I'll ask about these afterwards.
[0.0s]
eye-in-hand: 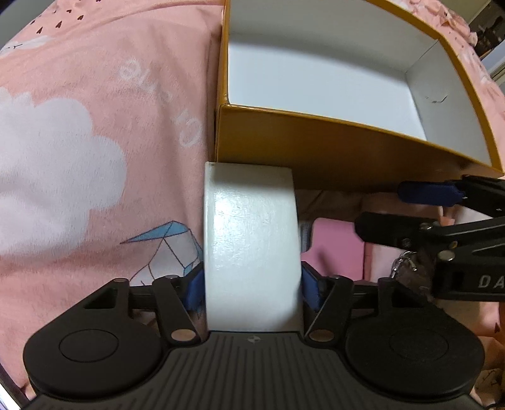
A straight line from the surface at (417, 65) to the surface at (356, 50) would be ten centimetres long.
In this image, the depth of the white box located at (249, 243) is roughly thirteen centimetres.
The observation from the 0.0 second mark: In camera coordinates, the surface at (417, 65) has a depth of twenty-three centimetres.
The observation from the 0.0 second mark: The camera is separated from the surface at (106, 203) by ten centimetres.
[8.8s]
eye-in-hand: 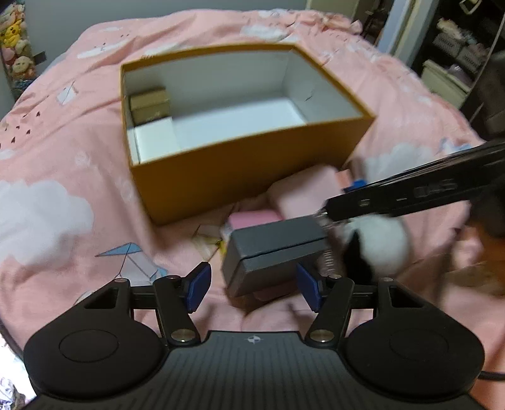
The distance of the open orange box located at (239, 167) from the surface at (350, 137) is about sixteen centimetres.
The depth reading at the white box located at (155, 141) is thirty centimetres.
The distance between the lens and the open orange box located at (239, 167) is twenty-four centimetres.
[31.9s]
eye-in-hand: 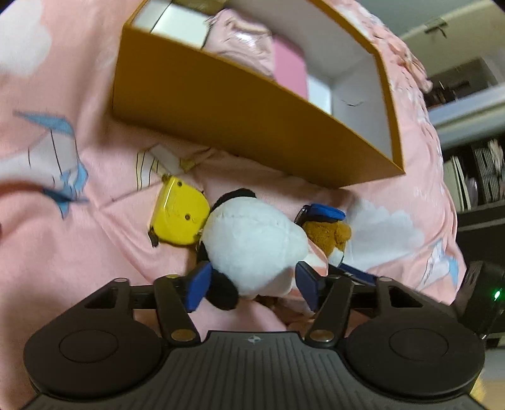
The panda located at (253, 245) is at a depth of sixteen centimetres.
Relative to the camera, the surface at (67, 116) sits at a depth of eleven centimetres.
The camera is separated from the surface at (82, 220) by thirteen centimetres.
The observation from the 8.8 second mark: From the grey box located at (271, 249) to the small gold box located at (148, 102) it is twenty-eight centimetres.
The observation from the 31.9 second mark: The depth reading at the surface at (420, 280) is twenty-six centimetres.
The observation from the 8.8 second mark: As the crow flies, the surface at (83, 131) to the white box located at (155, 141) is eleven centimetres.
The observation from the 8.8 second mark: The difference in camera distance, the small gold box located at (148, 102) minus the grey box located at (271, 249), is thirteen centimetres.
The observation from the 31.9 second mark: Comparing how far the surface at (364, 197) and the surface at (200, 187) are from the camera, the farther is the surface at (364, 197).
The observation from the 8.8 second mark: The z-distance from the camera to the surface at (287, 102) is forty-three centimetres.
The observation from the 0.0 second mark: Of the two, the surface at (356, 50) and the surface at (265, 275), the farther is the surface at (356, 50).
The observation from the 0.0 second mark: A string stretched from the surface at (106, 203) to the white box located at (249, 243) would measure eight centimetres.
